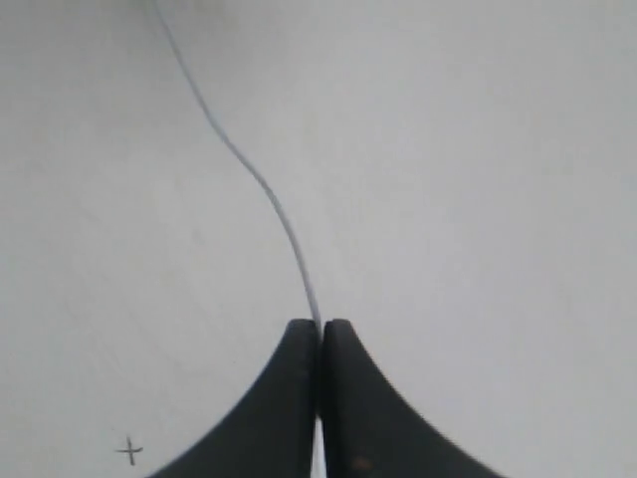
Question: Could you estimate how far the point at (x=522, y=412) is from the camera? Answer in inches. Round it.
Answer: 8 in or so.

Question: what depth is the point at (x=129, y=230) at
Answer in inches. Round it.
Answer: Estimated at 7 in.

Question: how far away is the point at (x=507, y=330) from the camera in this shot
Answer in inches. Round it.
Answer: Roughly 8 in from the viewpoint.

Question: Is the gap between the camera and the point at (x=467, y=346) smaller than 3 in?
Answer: no

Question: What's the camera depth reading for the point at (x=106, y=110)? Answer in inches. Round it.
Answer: It's 7 in away.

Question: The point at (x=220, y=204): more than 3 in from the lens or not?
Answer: yes

